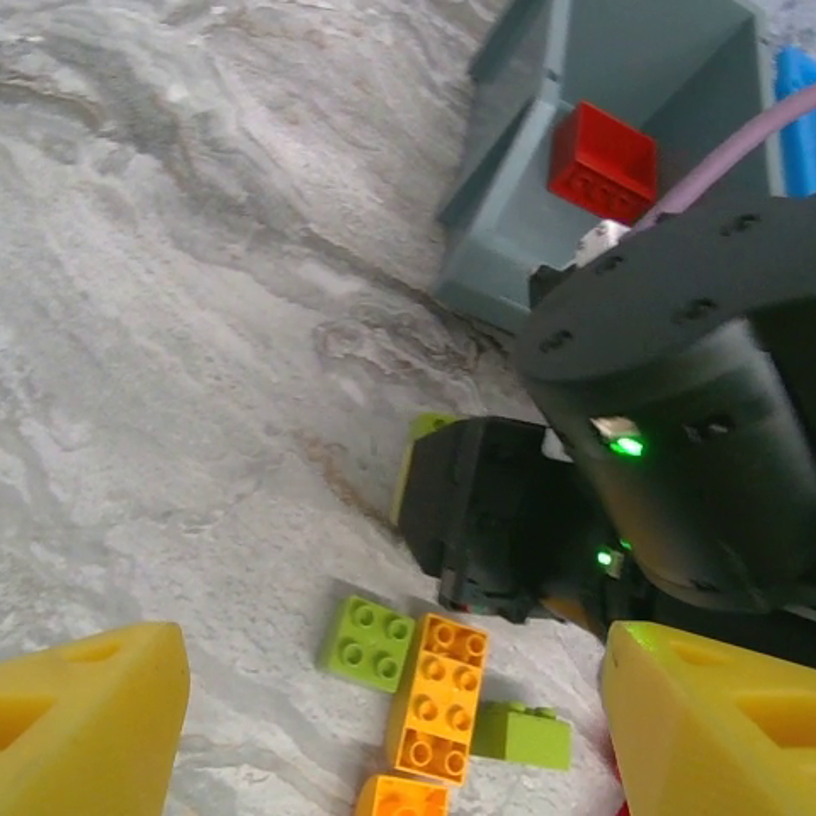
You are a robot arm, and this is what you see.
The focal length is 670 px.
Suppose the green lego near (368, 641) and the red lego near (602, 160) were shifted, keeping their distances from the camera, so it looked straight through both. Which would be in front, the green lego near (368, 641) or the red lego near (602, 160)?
the green lego

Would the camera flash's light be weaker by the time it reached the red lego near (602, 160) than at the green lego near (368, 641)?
yes

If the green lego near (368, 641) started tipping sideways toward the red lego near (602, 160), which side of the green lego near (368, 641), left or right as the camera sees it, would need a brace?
right

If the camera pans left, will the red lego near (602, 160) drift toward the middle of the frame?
no

